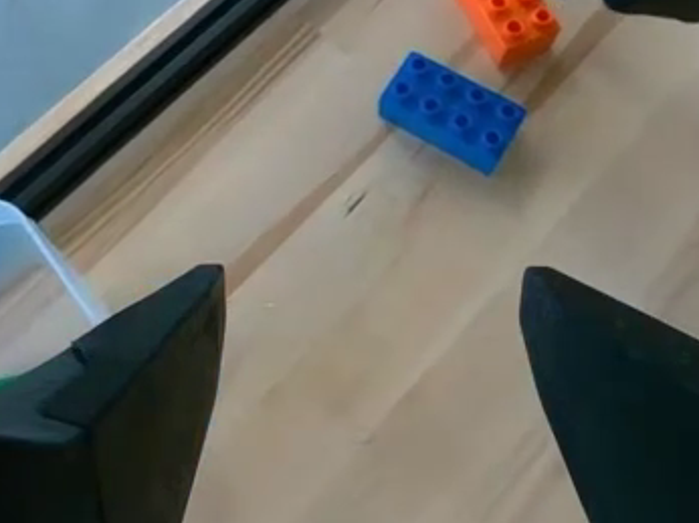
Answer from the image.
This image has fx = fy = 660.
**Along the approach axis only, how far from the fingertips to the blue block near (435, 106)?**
209 millimeters.

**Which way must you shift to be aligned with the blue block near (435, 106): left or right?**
Right.

